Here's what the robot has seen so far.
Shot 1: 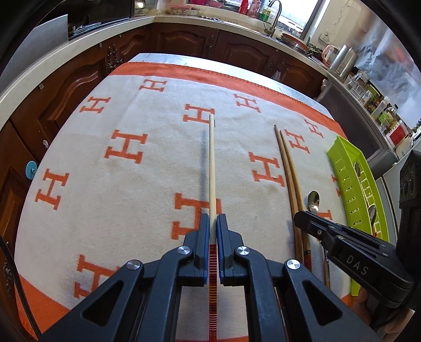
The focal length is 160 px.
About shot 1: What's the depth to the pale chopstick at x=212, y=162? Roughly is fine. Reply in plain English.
Somewhere near 157 millimetres.
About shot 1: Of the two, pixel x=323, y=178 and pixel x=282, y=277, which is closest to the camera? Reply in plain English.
Pixel x=282, y=277 is the nearer one.
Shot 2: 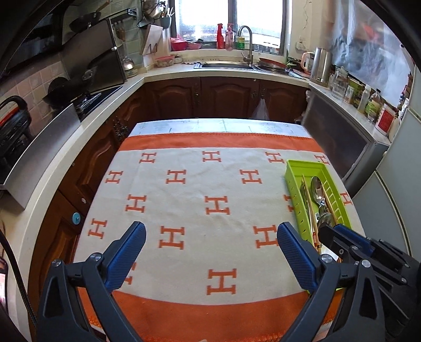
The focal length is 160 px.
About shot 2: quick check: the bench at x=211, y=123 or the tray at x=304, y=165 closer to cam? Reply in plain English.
The tray is nearer the lens.
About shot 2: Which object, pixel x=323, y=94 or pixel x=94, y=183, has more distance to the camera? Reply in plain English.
That would be pixel x=323, y=94.
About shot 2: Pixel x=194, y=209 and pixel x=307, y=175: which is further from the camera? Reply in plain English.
My answer is pixel x=307, y=175.
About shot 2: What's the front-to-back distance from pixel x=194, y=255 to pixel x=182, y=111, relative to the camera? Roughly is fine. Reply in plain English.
Roughly 734 millimetres.
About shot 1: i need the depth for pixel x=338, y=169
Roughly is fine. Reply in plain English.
I'd estimate 233 millimetres.
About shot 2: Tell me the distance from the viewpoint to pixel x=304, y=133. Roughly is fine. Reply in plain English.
About 527 millimetres from the camera.
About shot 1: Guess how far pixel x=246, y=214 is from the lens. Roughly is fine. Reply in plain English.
About 160 millimetres from the camera.
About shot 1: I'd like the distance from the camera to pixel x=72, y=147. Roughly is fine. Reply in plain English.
Maybe 148 millimetres.
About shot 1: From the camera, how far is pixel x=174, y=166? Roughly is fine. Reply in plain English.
Approximately 170 millimetres.
